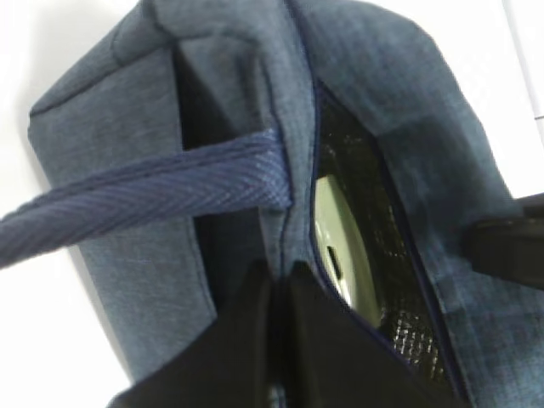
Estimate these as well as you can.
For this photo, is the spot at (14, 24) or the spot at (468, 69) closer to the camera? Of the spot at (468, 69) and the spot at (14, 24), the one nearer the lens is the spot at (14, 24).
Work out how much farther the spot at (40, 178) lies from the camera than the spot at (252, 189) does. Along the depth axis, the spot at (40, 178) lies beyond the spot at (252, 189) by 130 millimeters.
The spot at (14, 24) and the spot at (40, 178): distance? From the spot at (14, 24) to the spot at (40, 178) it is 89 millimeters.
